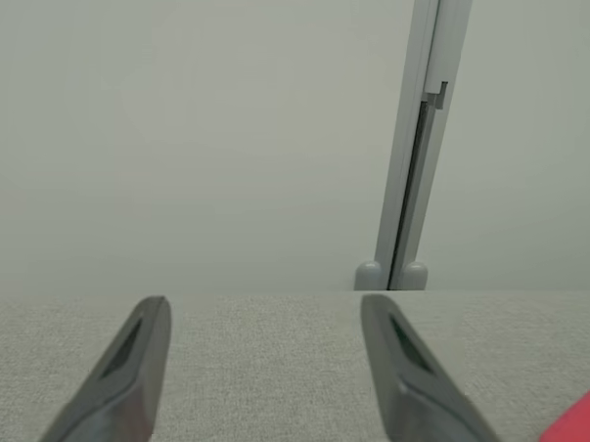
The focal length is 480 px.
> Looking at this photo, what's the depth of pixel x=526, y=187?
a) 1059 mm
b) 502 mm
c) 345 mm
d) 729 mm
d)
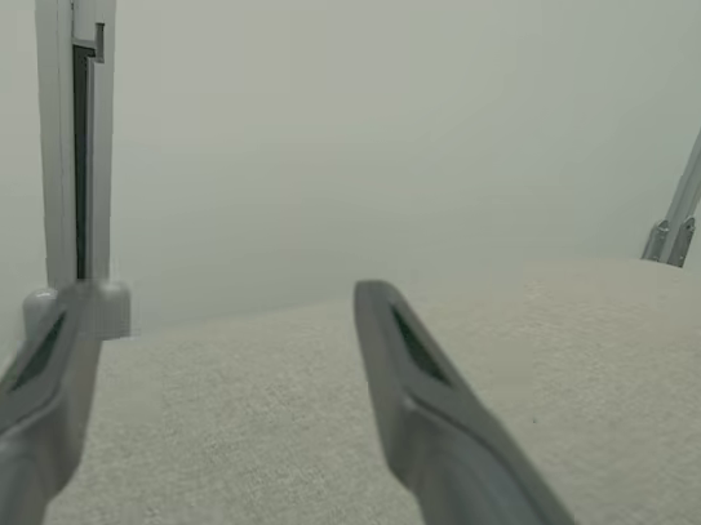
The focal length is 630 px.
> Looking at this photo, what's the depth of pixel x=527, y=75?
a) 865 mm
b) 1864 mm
a)
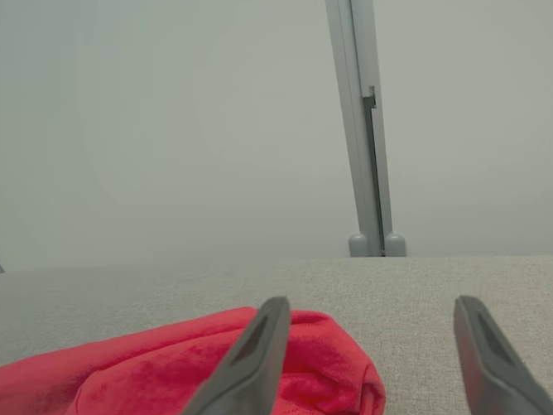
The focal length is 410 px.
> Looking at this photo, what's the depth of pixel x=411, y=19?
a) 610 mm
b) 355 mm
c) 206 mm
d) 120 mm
a)
